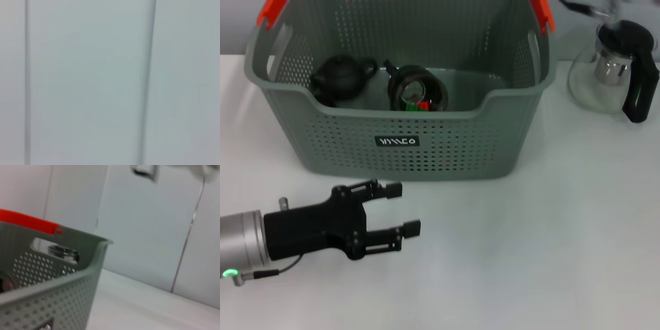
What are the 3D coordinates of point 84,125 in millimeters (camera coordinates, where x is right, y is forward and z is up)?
(-63, 734, -107)

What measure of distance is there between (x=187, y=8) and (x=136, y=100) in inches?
10.65

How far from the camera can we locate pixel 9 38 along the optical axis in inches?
24.27

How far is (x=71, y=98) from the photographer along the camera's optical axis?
0.704 metres

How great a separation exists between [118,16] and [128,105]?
22.9 cm

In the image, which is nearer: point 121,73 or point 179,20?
point 179,20

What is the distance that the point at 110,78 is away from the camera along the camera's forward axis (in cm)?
73.1

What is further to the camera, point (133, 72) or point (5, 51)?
point (133, 72)

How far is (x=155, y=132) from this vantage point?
29.96 inches

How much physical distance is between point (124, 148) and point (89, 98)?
177mm

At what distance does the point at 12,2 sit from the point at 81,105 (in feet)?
0.912

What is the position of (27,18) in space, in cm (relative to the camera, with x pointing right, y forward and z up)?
(-17.1, 61.9, 13.4)

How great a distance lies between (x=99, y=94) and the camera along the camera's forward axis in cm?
73.1

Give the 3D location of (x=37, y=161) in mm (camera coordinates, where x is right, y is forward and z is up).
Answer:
(-170, 700, -184)

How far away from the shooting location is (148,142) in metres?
0.777

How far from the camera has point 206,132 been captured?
2.052 ft

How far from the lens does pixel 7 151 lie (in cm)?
66.7

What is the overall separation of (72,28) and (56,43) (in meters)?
0.050

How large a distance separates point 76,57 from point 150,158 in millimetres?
332

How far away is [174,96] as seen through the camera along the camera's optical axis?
27.42 inches
